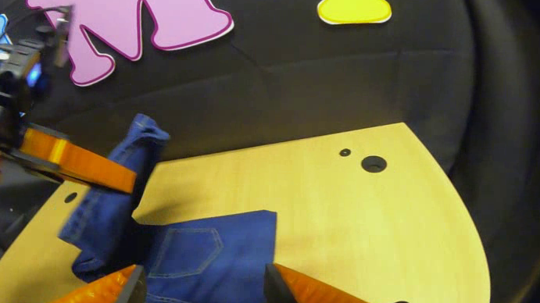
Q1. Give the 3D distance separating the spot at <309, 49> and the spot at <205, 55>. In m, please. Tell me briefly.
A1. approx 0.193m

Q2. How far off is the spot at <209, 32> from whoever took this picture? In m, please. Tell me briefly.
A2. Around 0.385m.

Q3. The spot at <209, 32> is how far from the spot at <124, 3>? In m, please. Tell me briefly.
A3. Somewhere around 0.169m.

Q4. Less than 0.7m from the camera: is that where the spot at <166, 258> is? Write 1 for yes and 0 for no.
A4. 1

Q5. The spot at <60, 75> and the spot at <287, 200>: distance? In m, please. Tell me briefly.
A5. Roughly 0.566m in a straight line.

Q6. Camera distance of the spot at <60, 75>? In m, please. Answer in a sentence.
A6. Its depth is about 0.374m.

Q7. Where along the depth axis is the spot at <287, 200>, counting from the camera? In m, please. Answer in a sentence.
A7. Its depth is about 0.468m.

